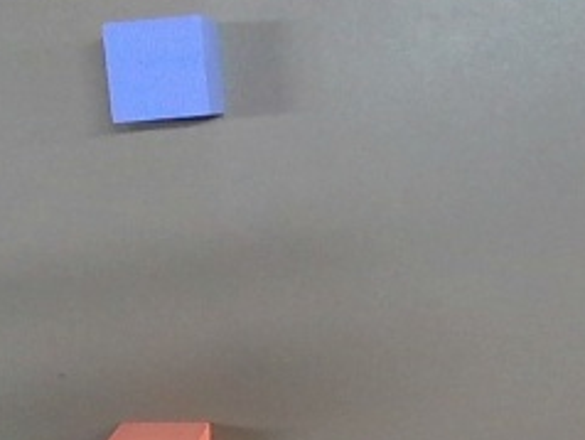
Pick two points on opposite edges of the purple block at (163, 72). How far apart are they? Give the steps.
Real size ≈ 6.2 cm
Edge pixels: (158, 17), (168, 122)
Apparent size = √((168 - 158)² + (122 - 17)²) = 105 px
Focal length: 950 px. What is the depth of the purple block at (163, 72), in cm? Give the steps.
Distance from the camera = focal length × real size / apparent size = 950 × 6.2 / 105 = 56.1 cm
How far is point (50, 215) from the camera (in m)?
0.64
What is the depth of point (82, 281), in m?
0.64
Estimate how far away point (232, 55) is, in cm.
62.1
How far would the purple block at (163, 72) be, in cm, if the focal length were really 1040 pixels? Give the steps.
Distance from the camera = focal length × real size / apparent size = 1040 × 6.2 / 105 = 61.4 cm
